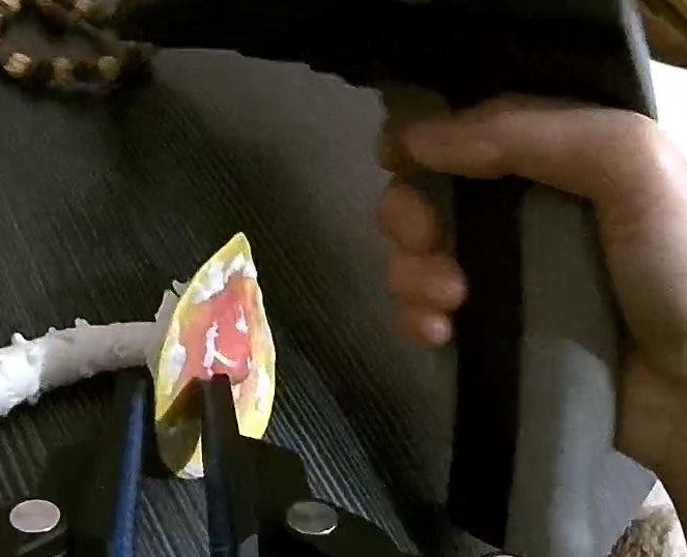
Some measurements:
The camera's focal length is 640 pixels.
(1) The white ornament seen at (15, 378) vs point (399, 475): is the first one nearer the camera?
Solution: Yes
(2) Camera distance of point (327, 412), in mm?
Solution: 177 mm
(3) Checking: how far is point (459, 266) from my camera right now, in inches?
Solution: 5.8 in
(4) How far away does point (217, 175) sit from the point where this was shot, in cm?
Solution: 21.2 cm
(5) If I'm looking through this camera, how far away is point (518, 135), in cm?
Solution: 12.4 cm
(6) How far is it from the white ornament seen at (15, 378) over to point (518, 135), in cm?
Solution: 11.7 cm
